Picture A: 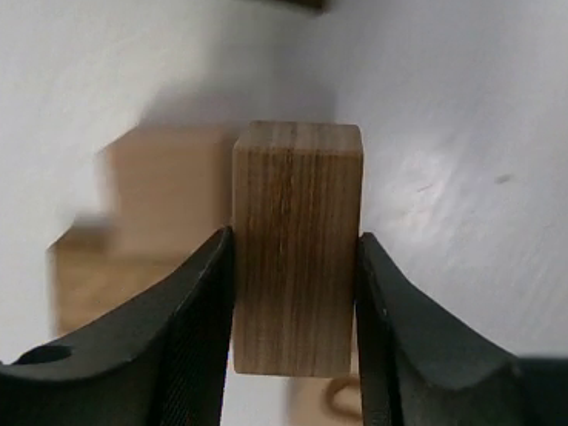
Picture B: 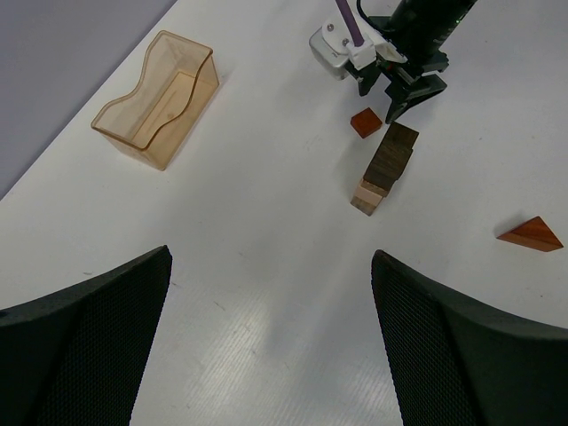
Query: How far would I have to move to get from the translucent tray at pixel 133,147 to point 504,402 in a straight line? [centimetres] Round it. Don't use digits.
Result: forty-two centimetres
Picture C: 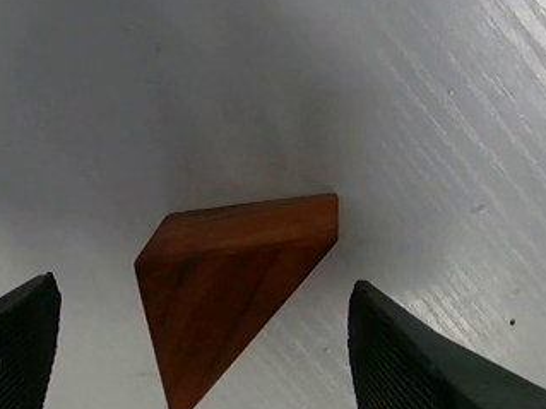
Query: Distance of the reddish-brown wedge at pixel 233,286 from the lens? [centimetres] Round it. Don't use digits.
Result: thirteen centimetres
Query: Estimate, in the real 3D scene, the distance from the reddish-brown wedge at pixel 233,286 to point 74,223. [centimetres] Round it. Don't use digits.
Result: five centimetres
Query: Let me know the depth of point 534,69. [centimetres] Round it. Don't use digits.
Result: fourteen centimetres
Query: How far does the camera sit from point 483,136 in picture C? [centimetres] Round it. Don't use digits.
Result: fifteen centimetres
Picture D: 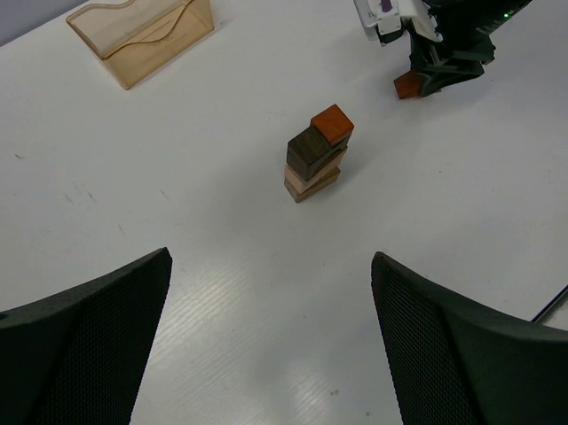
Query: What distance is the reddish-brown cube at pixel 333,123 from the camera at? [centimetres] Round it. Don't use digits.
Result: thirty-two centimetres
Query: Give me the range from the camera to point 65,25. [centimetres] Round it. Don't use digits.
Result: forty-eight centimetres
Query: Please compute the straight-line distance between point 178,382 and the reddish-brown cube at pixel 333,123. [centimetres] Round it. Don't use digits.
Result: thirty-one centimetres
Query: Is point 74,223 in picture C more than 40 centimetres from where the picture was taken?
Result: no
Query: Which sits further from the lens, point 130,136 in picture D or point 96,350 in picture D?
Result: point 130,136 in picture D
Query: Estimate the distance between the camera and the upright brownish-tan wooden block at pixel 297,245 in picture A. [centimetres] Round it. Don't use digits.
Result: fourteen centimetres
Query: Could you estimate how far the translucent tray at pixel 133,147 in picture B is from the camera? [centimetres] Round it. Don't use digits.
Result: forty centimetres
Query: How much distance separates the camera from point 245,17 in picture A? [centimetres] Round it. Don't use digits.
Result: seventeen centimetres
